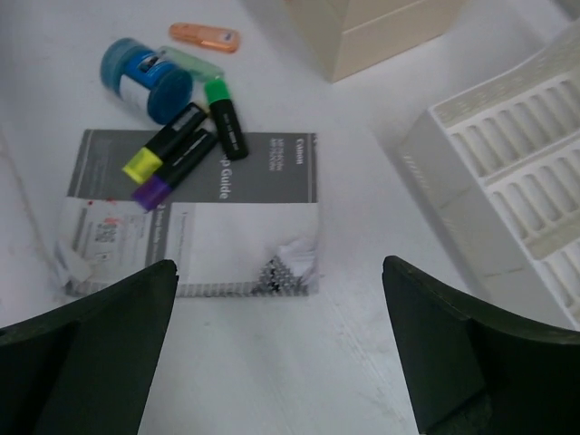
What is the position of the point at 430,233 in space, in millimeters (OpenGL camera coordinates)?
(149, -14, -382)

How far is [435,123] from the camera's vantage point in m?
0.323

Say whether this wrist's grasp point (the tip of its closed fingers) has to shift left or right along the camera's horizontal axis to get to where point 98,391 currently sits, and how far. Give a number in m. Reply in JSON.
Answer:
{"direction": "left", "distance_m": 0.044}

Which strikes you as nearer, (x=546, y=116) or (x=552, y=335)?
(x=552, y=335)

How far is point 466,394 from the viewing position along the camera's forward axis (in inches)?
3.10

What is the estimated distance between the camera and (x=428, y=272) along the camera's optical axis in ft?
1.219

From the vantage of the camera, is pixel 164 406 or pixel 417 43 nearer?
pixel 164 406

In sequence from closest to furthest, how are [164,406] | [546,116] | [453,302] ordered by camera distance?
[453,302], [164,406], [546,116]

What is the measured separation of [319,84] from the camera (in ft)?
1.396

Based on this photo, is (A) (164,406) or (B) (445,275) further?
(B) (445,275)

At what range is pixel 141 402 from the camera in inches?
4.52

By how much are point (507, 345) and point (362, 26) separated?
1.193 ft

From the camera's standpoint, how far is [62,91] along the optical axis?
0.412 metres

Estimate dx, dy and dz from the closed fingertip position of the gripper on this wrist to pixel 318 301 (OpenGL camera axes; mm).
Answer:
(32, -62, -211)

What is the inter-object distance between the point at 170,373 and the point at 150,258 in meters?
0.112

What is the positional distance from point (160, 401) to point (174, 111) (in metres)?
0.296

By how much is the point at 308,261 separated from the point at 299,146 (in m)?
0.141

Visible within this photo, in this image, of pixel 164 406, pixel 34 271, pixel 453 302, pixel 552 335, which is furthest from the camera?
pixel 34 271

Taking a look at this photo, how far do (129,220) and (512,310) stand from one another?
38.5 centimetres

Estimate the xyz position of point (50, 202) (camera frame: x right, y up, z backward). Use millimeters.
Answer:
(-257, 19, -378)

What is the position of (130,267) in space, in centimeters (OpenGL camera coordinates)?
(-16.1, -4.7, -35.5)

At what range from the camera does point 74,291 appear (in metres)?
0.338

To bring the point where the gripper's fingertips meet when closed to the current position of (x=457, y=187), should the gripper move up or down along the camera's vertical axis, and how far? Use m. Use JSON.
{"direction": "up", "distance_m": 0.050}

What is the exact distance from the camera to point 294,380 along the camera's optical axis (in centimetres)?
34.0

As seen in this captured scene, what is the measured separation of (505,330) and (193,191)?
34.2 centimetres

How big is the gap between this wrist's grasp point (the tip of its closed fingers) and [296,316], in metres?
0.221

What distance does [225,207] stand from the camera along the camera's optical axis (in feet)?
1.234
